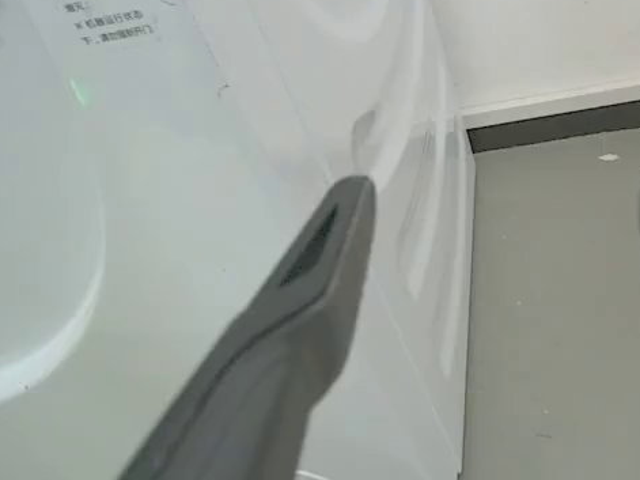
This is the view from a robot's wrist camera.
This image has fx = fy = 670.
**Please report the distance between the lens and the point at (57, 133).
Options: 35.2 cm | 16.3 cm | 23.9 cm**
35.2 cm

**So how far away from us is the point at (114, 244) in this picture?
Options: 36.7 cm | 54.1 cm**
36.7 cm

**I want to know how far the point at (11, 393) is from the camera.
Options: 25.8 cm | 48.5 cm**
48.5 cm

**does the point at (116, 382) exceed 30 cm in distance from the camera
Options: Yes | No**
Yes

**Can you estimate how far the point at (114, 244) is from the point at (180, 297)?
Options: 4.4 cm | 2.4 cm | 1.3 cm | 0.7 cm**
4.4 cm

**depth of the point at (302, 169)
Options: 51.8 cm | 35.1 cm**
35.1 cm

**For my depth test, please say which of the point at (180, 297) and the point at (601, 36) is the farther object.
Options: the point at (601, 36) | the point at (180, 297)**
the point at (601, 36)

